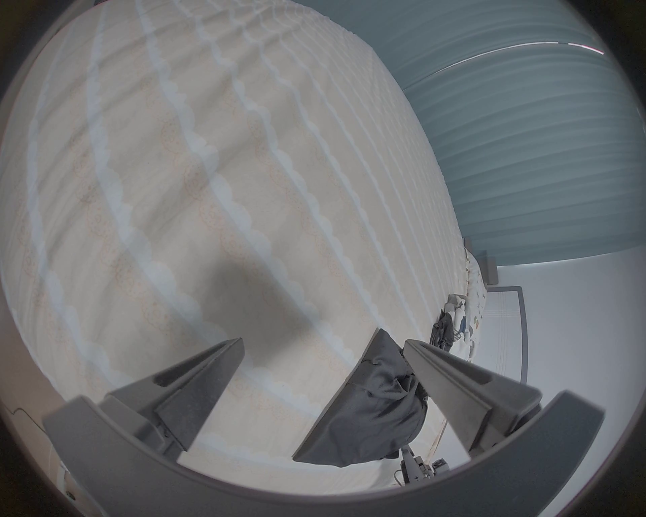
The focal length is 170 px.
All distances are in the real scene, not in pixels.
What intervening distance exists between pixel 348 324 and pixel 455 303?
0.568m

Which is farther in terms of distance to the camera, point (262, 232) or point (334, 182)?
point (334, 182)

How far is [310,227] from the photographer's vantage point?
0.183 metres

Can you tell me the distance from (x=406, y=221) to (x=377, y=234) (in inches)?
5.45

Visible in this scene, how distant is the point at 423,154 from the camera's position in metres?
0.603

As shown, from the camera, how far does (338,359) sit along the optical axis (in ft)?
0.627

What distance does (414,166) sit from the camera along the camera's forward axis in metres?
0.468

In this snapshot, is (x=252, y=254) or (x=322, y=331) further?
(x=322, y=331)

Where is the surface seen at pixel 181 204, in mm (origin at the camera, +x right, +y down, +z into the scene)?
(-104, -40, 104)

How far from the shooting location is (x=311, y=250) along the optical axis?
18.1 centimetres

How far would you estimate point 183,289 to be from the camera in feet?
0.335

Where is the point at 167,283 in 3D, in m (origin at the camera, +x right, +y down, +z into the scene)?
(-0.106, 0.017, 0.095)

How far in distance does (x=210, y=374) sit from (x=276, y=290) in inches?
3.74

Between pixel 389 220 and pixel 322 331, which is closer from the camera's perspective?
pixel 322 331

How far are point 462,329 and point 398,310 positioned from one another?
14.98 inches

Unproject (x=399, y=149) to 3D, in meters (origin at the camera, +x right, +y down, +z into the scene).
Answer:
(0.207, -0.294, 0.400)

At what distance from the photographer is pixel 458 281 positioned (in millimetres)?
729

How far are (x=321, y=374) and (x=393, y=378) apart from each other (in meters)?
0.137

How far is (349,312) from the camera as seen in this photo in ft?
0.688

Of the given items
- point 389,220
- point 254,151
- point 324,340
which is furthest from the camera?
point 389,220

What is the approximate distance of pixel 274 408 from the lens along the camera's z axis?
13.0 cm

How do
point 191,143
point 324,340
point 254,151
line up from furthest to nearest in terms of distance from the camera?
point 324,340 > point 254,151 > point 191,143

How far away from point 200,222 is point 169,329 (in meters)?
0.080
